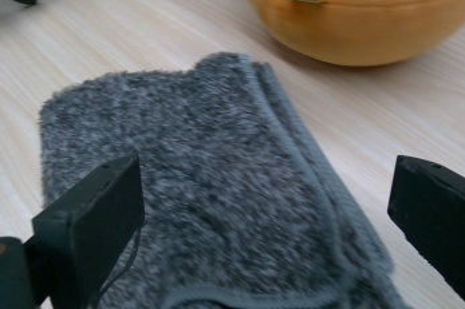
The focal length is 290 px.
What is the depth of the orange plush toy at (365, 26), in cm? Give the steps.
Physical size ≈ 10.4 cm
Opposite edges: (266, 26), (458, 26)
Size in pixels = 458 − 266 = 192 px
Distance from the camera = focal length × physical size ÷ size in pixels = 290 × 10.4 ÷ 192 = 15.7 cm
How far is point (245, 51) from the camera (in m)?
0.204
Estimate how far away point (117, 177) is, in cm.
7.8
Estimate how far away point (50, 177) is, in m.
0.159
